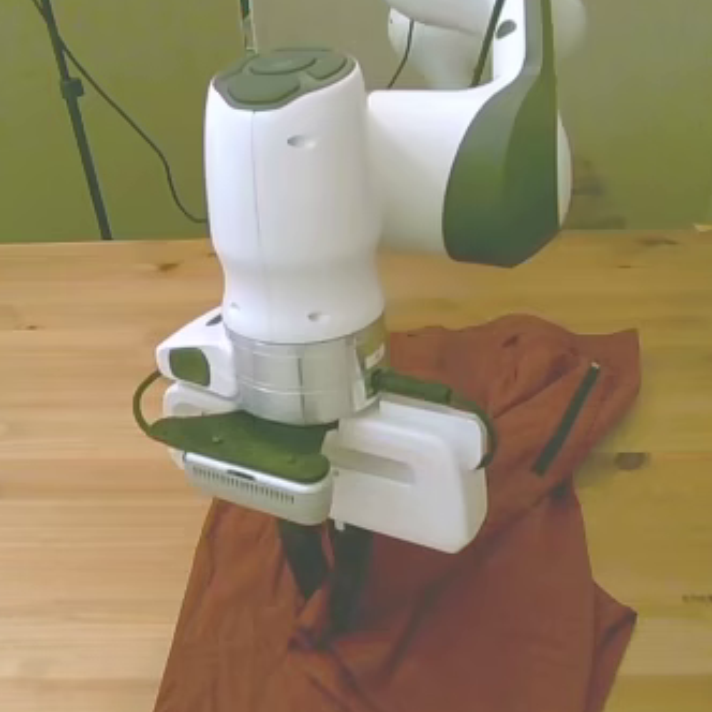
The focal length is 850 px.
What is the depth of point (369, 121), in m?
0.406
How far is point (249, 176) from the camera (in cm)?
38.8
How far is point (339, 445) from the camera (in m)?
0.463
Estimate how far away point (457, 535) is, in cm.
44.3
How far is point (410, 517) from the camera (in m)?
0.454
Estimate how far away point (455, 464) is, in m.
0.429
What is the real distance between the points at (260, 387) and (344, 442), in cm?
6.0
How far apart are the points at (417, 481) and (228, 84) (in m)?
0.220
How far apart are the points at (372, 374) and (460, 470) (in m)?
0.067
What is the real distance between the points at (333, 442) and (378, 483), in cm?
3.3
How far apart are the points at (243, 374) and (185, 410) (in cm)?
8.6
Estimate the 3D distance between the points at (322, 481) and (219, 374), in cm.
8.5
